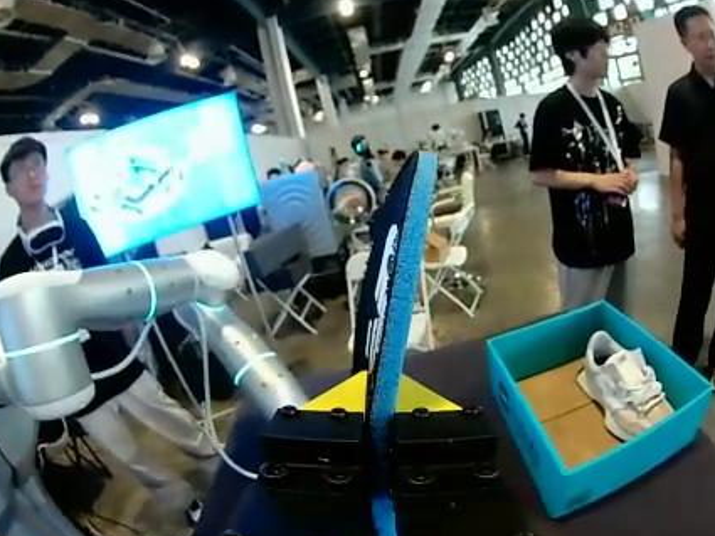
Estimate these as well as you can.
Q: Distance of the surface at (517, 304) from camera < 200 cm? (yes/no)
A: No
